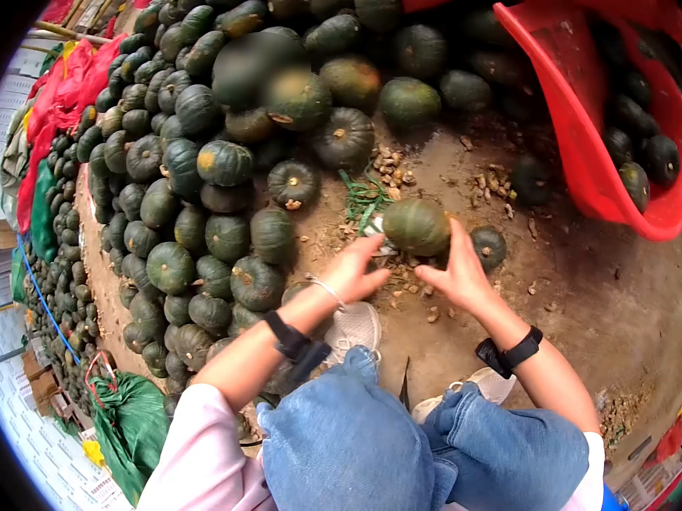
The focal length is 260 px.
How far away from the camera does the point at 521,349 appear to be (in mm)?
244

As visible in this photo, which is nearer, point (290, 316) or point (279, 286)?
point (290, 316)

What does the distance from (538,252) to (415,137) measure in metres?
0.333

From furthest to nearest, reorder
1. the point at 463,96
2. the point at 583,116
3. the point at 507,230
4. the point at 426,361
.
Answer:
the point at 426,361
the point at 507,230
the point at 463,96
the point at 583,116

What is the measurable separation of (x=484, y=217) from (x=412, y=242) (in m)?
0.171

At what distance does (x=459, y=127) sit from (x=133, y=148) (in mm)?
721

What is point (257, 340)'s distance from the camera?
0.970 ft

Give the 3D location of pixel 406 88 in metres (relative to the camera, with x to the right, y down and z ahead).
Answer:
(0.102, -0.273, 0.356)

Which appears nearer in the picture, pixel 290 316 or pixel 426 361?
pixel 290 316

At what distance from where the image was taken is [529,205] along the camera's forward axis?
15.54 inches

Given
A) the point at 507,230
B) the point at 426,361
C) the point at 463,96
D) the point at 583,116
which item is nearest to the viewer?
the point at 583,116

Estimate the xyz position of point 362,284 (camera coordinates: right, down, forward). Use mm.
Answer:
(29, 39, 357)

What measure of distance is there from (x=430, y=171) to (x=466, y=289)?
247 millimetres

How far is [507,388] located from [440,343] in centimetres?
19.2

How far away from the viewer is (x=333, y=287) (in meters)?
0.352

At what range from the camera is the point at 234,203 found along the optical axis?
462 mm

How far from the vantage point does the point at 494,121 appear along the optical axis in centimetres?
39.5

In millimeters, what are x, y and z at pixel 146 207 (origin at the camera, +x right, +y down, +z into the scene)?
(-414, -97, 435)

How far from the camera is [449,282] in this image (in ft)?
1.078

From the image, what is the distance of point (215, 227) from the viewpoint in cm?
48.2

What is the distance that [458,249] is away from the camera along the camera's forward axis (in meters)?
0.340

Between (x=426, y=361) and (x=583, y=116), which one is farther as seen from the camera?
(x=426, y=361)

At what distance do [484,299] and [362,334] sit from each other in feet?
0.817
